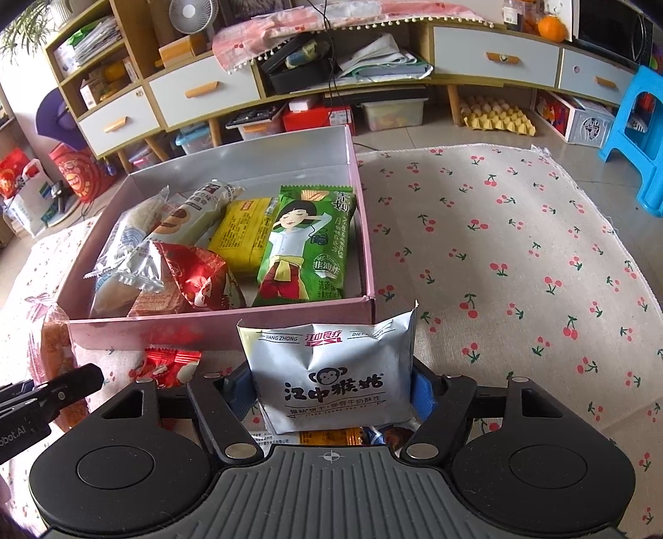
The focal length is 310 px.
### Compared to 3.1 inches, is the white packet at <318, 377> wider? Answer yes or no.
no

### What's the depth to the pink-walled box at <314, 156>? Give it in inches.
11.1 inches

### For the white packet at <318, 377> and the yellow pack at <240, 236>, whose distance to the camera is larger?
the yellow pack

